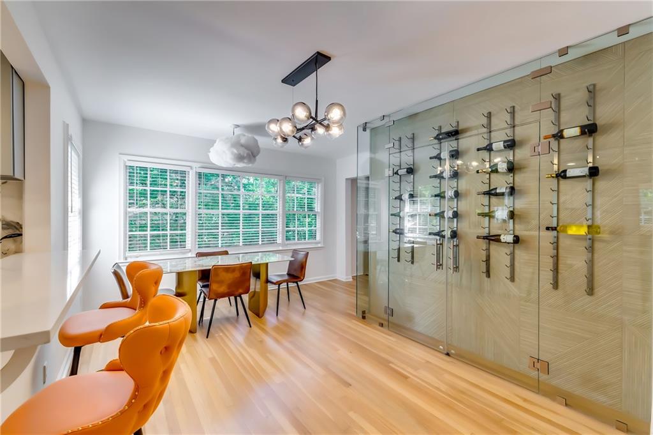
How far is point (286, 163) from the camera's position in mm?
5578

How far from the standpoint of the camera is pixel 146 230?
4230 mm

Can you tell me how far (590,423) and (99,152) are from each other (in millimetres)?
5613

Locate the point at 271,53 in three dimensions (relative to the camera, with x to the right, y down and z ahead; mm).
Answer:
(-417, -1248, 2223)

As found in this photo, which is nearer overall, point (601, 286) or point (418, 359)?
point (601, 286)

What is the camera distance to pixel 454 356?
281 cm

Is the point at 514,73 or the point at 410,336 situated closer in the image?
the point at 514,73

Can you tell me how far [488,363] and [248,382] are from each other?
209 cm

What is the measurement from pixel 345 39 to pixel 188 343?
317 centimetres

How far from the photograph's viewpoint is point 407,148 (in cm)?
337

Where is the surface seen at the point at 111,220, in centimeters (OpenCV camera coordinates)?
(-291, 4, 393)

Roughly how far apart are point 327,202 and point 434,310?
3585 mm

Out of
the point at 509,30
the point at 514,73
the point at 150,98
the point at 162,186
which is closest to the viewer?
the point at 509,30

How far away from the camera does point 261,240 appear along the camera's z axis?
540 centimetres

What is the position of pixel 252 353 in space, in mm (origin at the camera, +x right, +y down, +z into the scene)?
(-724, 1324, 2832)

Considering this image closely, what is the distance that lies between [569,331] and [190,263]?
146 inches

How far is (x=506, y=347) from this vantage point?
8.20 feet

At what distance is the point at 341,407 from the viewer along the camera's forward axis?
2039 millimetres

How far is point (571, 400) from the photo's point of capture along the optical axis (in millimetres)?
2111

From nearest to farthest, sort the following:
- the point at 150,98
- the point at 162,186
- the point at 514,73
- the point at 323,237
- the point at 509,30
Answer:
1. the point at 509,30
2. the point at 514,73
3. the point at 150,98
4. the point at 162,186
5. the point at 323,237

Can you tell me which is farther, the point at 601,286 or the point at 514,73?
the point at 514,73

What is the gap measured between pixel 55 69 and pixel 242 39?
151 centimetres

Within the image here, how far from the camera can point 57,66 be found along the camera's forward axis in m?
2.32
